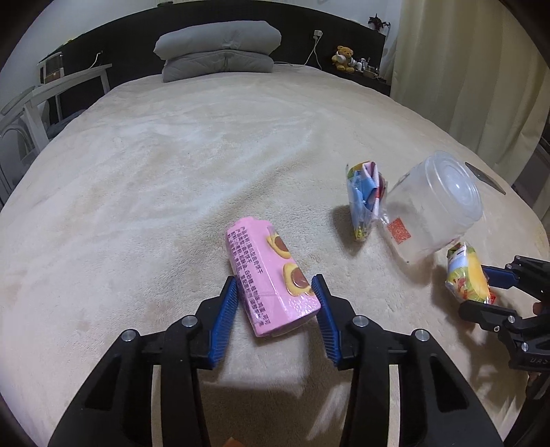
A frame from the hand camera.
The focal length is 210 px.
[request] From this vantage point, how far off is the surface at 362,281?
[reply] 5.6 inches
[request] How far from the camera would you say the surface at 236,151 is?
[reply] 9.1 inches
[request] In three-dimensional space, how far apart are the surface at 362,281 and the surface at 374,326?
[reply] 2.9 inches
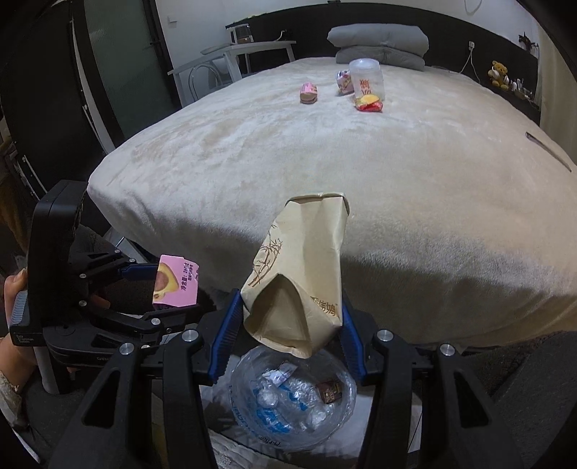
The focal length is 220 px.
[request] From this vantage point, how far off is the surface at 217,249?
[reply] 10.3 inches
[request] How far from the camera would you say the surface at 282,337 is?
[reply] 4.2 inches
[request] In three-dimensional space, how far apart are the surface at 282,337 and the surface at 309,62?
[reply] 69.4 inches
